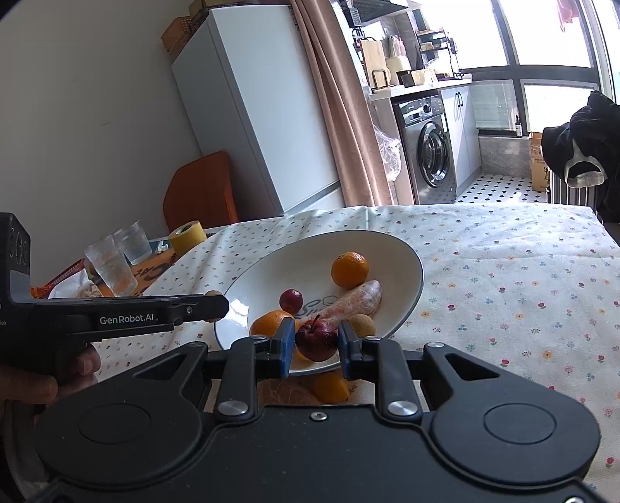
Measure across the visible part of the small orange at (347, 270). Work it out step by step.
Physical size ≈ 4.0 cm
Edge pixels: (332, 278), (367, 261)
Size in pixels = √((367 - 332)² + (278 - 261)²) = 39 px
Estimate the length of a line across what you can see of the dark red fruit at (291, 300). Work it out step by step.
Physical size ≈ 2.4 cm
Edge pixels: (280, 295), (302, 306)
Size in pixels = √((302 - 280)² + (306 - 295)²) = 25 px
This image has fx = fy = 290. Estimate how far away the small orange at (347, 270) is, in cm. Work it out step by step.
Depth = focal length × physical size / size in pixels = 290 × 4.0 / 39 = 29.7 cm
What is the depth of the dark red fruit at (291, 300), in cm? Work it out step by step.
Depth = focal length × physical size / size in pixels = 290 × 2.4 / 25 = 27.8 cm
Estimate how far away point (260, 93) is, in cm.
92.2
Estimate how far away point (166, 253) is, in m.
0.641
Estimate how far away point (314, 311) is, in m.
0.292
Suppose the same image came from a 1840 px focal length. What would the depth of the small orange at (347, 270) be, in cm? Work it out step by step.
Depth = focal length × physical size / size in pixels = 1840 × 4.0 / 39 = 188.7 cm
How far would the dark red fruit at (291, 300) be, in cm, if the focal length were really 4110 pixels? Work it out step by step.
Depth = focal length × physical size / size in pixels = 4110 × 2.4 / 25 = 394.6 cm
